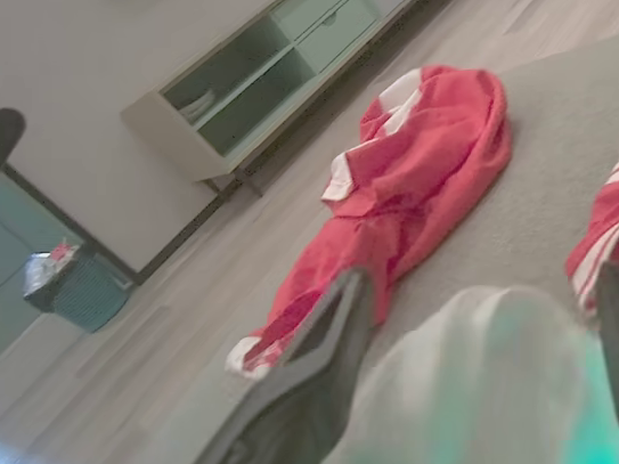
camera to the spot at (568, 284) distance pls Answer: 0.2 m
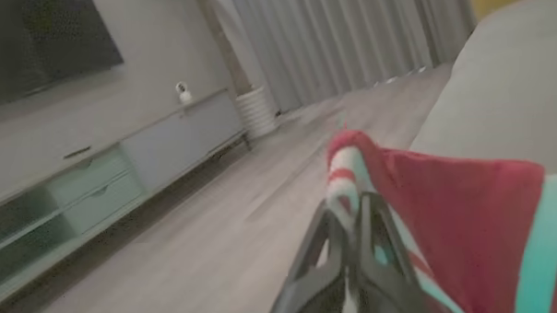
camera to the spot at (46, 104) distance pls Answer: 2.6 m
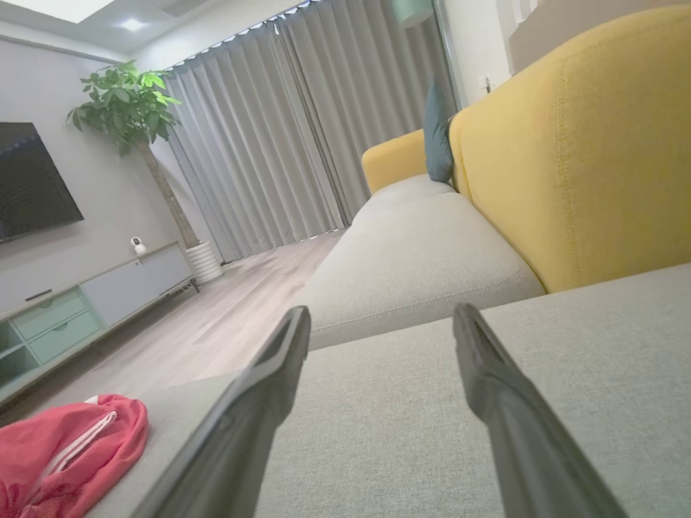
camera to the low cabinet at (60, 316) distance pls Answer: 2.1 m
